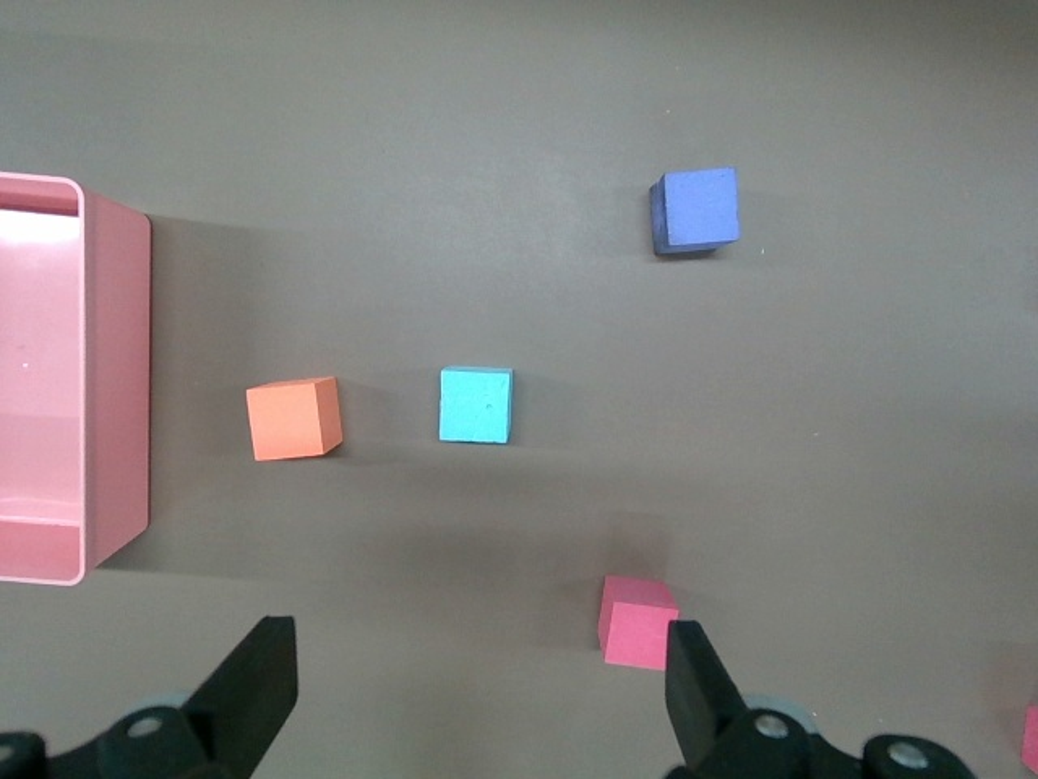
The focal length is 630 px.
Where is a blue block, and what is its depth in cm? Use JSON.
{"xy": [474, 393], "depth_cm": 52.9}
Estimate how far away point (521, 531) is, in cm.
60.6
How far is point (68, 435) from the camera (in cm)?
59.2
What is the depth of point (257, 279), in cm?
57.7
